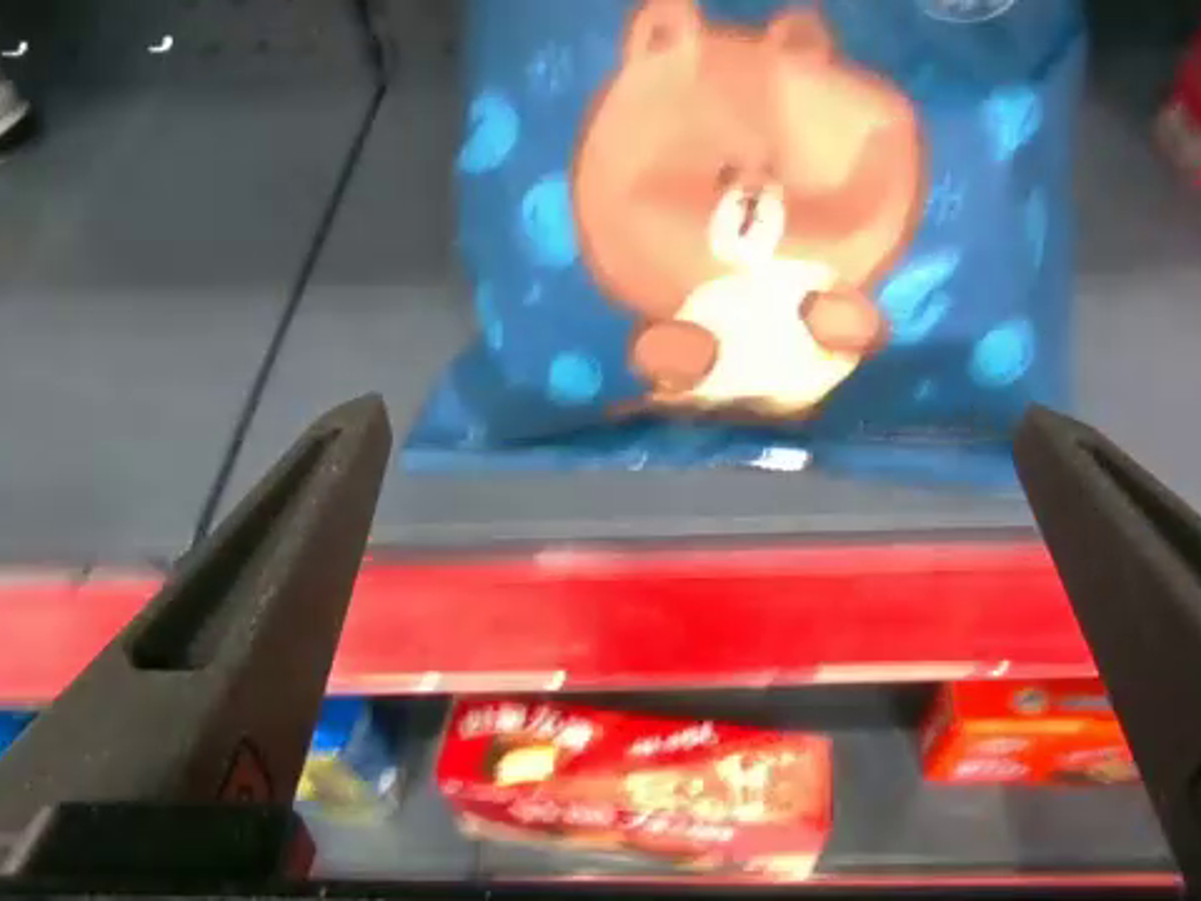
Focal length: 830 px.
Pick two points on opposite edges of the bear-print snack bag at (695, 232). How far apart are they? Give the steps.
Physical size ≈ 14.5 cm
Edge pixels: (460, 226), (1070, 243)
Size in the image = √((1070 - 460)² + (243 - 226)²) = 610 px
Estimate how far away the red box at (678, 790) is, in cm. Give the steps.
Physical size ≈ 21.9 cm
Edge pixels: (438, 758), (829, 811)
Size in the image = √((829 - 438)² + (811 - 758)²) = 395 px
Depth = focal length × physical size / size in the image = 830 × 21.9 / 395 = 46.0 cm
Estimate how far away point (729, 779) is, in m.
0.448
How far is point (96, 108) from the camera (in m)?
0.373
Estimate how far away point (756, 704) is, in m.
0.561
